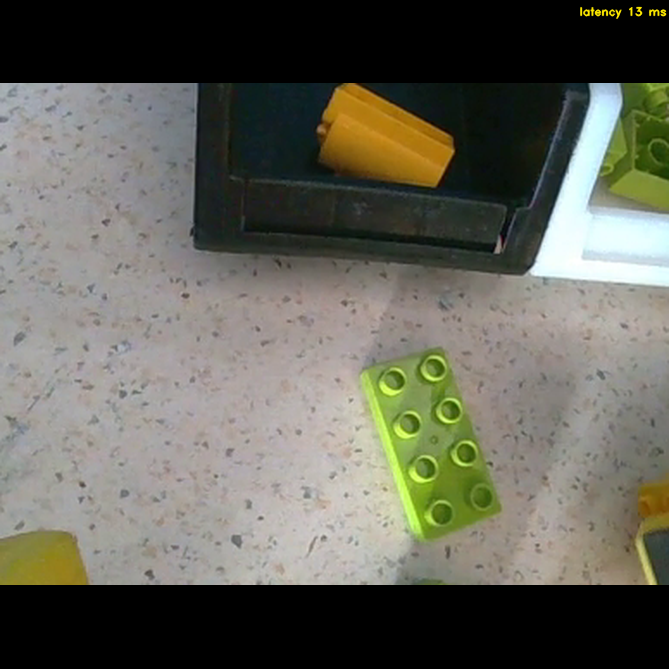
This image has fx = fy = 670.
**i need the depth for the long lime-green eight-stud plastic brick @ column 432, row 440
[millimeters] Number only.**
236

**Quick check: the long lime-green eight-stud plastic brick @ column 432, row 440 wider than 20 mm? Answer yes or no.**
yes

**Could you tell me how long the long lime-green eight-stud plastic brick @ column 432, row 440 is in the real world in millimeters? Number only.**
62

